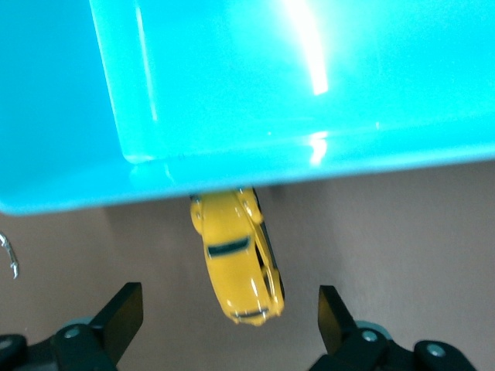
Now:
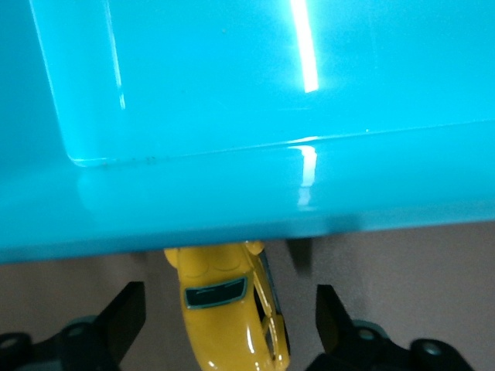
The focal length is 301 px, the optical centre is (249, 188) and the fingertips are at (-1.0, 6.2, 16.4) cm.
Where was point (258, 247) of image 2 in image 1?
[259, 217]
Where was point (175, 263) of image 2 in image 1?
[200, 229]
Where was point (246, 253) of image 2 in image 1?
[249, 220]
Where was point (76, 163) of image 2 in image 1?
[128, 160]
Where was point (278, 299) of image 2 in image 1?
[274, 257]
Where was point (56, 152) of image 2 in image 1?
[116, 153]
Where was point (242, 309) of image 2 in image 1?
[247, 260]
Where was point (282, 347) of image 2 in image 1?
[278, 291]
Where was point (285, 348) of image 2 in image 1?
[280, 293]
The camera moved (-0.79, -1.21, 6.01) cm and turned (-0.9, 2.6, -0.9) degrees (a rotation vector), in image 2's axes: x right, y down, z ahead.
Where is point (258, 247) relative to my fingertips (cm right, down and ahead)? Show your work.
In image 1: (259, 217)
Lens distortion: small
Without the rotation = (259, 217) rotated by (0.9, -2.6, 0.9) degrees = (245, 212)
Parallax in y = 212 − 247 = -35 px
Pixels from centre = 212 − 188 = 24 px
Depth = (focal length × move down − pixels from centre × move ahead) / parallax = (301 × (-1.21) − 24 × 6.01) / (-35) = (-364.21 − 144.24) / (-35) = -508.45 / (-35) = 14.5 cm
Right of the camera = (x − centre x) × depth / focal length = (258 − 249) × 14.5 / 301 = 0.4 cm
Down from the camera = (y − centre y) × depth / focal length = (247 − 188) × 14.5 / 301 = 2.8 cm
Offset = (right, down, depth) − fingertips = (0.4, 2.8, 14.5) − (-1.0, 6.2, 16.4) = (1.4, -3.4, -1.9) cm
Is that point where the fingertips would close? no
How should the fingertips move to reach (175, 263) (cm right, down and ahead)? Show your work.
In image 1: (200, 229)
Lens distortion: small
Without the rotation = (200, 229) rotated by (0.9, -2.6, 0.9) degrees = (185, 224)
Parallax in y = 224 − 263 = -39 px
Pixels from centre = 224 − 188 = 36 px
Depth = (focal length × move down − pixels from centre × move ahead) / parallax = (301 × (-1.21) − 36 × 6.01) / (-39) = (-364.21 − 216.36) / (-39) = -580.57 / (-39) = 14.9 cm
Right of the camera = (x − centre x) × depth / focal length = (175 − 249) × 14.9 / 301 = -3.7 cm
Down from the camera = (y − centre y) × depth / focal length = (263 − 188) × 14.9 / 301 = 3.7 cm
Offset = (right, down, depth) − fingertips = (-3.7, 3.7, 14.9) − (-1.0, 6.2, 16.4) = (-2.7, -2.5, -1.5) cm
Is that point where the fingertips would close? no
